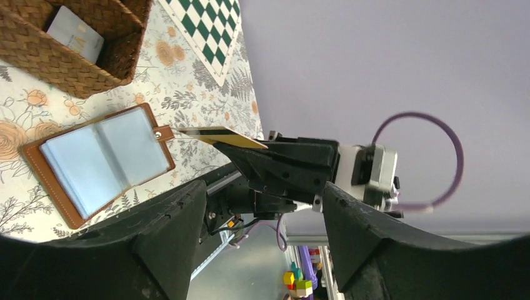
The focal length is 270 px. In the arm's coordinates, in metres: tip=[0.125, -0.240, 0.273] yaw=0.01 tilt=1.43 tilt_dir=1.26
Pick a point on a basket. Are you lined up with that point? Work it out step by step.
Basket: at (32, 50)
Where the gripper would land if it went straight down: (6, 211)
Gap right in the image: about -0.041 m (measured in the arm's xy plane; from this camera angle, the point appears right of the landing spot)
Gap up in the image: about 0.141 m
Image right, in the arm's axes = (cos(yaw), sin(yaw)) = (cos(0.01), sin(0.01)) = (1.000, 0.010)
Image up, in the arm's axes = (-sin(yaw), cos(yaw)) = (-0.010, 1.000)
Move = gap right * image right + gap up * image up = -0.041 * (1.000, 0.010) + 0.141 * (-0.010, 1.000) = (-0.042, 0.141) m
New position = tip + move = (0.125, -0.240) + (-0.042, 0.141) = (0.083, -0.099) m
Distance to move = sqrt((-0.042)^2 + 0.141^2) = 0.147 m
Lined up (within 0.02 m)? 0.147 >= 0.02, so no
